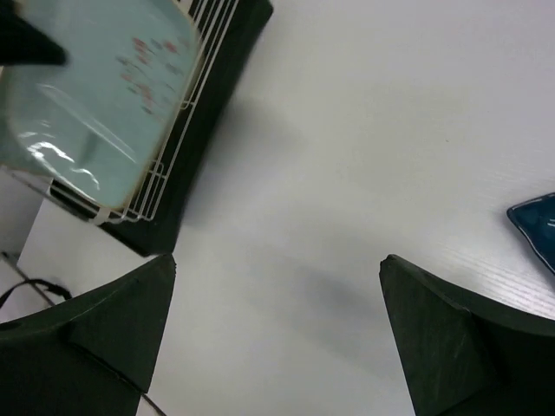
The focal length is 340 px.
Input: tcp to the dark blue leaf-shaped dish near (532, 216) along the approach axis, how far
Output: It's 10.5 cm.
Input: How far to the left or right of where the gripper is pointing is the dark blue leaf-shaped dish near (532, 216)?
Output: For the dark blue leaf-shaped dish near (532, 216): 21.9 cm to the right.
